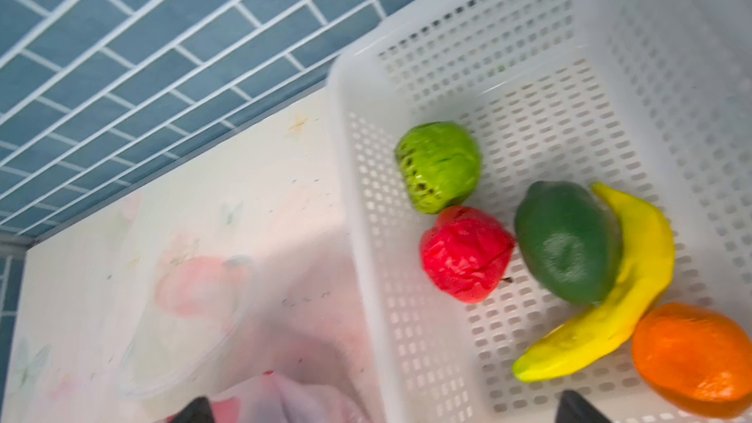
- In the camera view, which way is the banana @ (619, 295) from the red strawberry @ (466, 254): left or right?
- Right
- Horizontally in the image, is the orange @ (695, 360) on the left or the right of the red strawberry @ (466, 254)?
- Right
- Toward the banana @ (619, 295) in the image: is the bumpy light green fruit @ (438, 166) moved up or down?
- Down
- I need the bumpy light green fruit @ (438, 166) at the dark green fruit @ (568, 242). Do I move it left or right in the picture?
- Right
